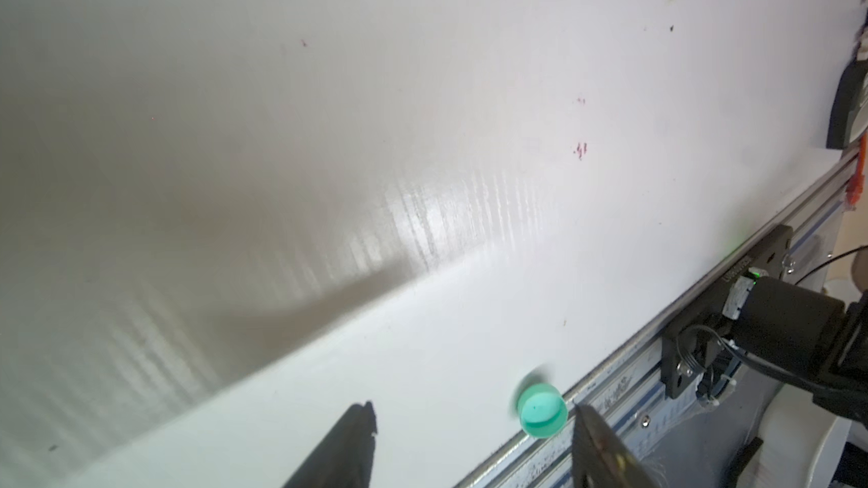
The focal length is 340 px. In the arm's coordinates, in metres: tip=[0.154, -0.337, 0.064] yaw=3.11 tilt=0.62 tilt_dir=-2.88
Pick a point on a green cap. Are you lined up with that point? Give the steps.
Green cap: pixel (543, 413)
Going straight down, the gripper lands at: (401, 335)
Error right in the picture ≈ 0.075 m
Error up in the picture ≈ -0.071 m
Picture right, in the arm's axes = (cos(yaw), sin(yaw)) = (cos(3.11), sin(3.11)) = (-1.000, 0.032)
Picture up, in the arm's axes = (-sin(yaw), cos(yaw)) = (-0.032, -1.000)
Move = error right × picture right + error up × picture up = 0.075 × (-1.000, 0.032) + (-0.071) × (-0.032, -1.000) = (-0.073, 0.073) m
Goal = tip + move = (0.154, -0.337) + (-0.073, 0.073) = (0.081, -0.264) m
Distance to move = √((-0.073)² + 0.073²) = 0.103 m
Lined up (within 0.02 m)? 0.103 ≥ 0.02, so no
